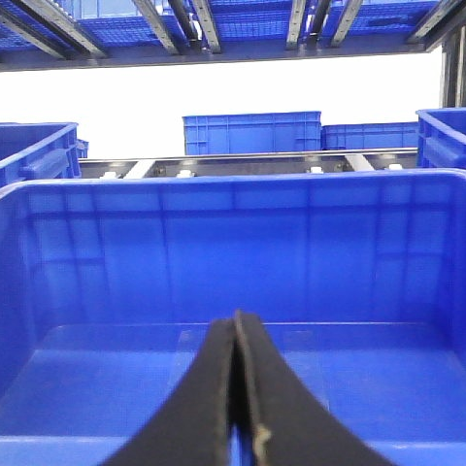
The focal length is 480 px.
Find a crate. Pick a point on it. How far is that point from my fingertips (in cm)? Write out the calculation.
Where the fingertips would meet: at (238, 353), depth ≈ 11.7 cm
Crate: at (253, 133), depth ≈ 148.0 cm
Forward = object depth − fingertip depth = 148.0 − 11.7 = 136.3 cm
Right of the fingertips ≈ 8.3 cm
Down from the fingertips ≈ -30.6 cm
Distance = √(forward² + right² + down²) = √(136.3² + 8.3² + (-30.6)²) = 139.9 cm
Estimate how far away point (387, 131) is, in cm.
177.8
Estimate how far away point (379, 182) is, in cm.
43.7
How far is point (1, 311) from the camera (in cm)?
41.7
